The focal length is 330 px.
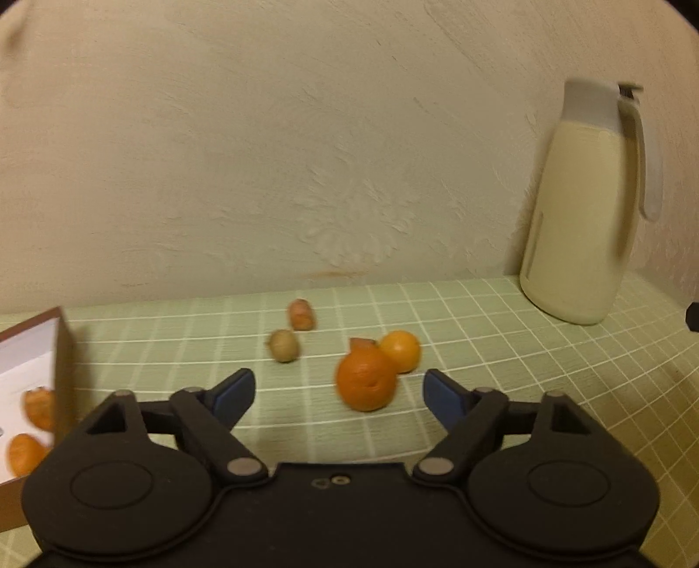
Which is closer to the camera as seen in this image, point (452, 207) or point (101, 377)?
point (101, 377)

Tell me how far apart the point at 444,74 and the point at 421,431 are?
1.127ft

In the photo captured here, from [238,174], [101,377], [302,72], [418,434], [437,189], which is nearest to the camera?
[418,434]

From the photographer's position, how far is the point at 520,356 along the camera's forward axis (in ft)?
0.86

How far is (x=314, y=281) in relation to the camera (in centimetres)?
38.1

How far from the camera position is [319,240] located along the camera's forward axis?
14.12 inches

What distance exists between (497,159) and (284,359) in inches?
12.88

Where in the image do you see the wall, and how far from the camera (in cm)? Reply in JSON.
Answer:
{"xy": [306, 153], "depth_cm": 30.9}

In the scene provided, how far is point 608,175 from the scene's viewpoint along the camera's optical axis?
0.719ft

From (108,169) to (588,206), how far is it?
0.50m

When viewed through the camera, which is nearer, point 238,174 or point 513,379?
point 513,379

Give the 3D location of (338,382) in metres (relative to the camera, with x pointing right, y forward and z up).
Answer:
(-0.003, 0.209, -0.056)

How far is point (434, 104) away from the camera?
29.7cm

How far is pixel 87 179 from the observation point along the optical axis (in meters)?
0.27

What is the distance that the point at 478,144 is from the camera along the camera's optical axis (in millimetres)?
326

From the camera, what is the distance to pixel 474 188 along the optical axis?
353 mm

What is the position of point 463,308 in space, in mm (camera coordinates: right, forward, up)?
(128, 332, -12)

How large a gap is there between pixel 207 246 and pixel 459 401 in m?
0.32

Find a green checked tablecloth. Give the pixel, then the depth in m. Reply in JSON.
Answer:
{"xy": [481, 341], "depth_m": 0.284}
